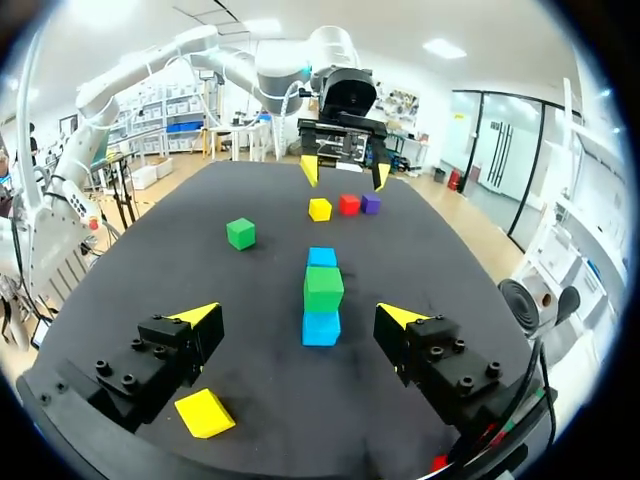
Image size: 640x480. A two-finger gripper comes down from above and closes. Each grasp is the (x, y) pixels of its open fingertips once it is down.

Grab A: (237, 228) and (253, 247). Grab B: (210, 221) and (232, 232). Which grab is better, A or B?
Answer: A

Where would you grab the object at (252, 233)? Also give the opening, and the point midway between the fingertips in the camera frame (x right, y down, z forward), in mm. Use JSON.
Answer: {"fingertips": [[225, 231], [254, 248]], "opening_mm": 63, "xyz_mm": [-97, 10, 293]}

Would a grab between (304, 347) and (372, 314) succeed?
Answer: No

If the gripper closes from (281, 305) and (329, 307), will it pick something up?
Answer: No

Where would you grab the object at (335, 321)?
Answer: [[291, 307], [348, 309]]

